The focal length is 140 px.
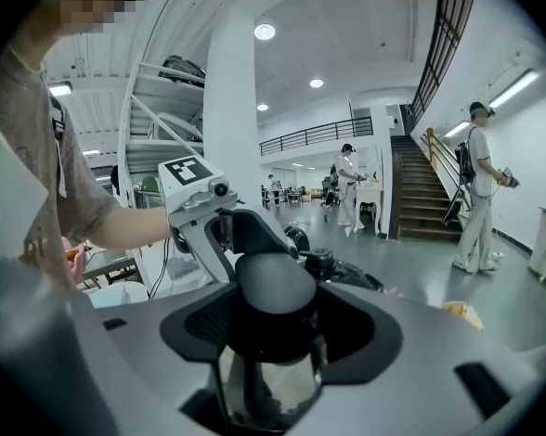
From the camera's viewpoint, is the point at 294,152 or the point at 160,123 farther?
the point at 294,152

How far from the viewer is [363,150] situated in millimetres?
4725

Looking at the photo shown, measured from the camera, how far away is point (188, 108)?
2.873ft

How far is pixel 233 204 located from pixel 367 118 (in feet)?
22.653

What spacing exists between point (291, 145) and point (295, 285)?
23.558 ft

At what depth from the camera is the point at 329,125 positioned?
5166 millimetres

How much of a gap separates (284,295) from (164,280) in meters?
0.982

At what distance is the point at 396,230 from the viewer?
5.445 feet

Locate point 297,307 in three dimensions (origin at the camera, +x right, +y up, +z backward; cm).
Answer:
(1.5, -5.5, -7.6)

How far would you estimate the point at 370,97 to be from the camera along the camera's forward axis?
409.6cm

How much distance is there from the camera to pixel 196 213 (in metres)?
0.158

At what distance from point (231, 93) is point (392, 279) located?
1913 mm

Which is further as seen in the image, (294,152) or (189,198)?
(294,152)

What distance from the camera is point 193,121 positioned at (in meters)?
1.059

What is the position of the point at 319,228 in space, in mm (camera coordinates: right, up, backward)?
(919, -213, -2651)

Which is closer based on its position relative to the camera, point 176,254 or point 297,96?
point 176,254

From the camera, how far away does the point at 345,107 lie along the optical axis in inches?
181.80

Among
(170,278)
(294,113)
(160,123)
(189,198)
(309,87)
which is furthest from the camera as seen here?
(294,113)

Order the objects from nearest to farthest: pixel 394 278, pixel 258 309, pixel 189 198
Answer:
pixel 258 309, pixel 189 198, pixel 394 278

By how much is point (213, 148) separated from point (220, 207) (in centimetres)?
66.0

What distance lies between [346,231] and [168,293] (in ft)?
8.461

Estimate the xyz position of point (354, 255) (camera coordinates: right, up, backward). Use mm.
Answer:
(1005, -474, -1556)

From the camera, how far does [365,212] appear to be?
3061 millimetres
